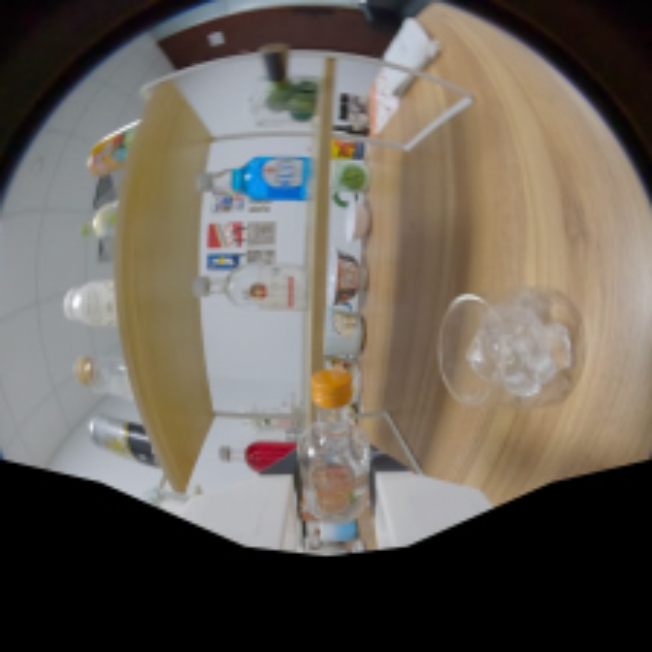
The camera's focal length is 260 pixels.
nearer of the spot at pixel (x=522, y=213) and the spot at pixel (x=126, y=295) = The spot at pixel (x=522, y=213)
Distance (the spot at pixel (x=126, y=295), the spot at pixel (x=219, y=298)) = 1.934 m
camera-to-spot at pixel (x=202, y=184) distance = 0.172 m
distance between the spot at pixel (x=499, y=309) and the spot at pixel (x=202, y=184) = 0.232 m
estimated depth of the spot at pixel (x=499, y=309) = 0.104 m
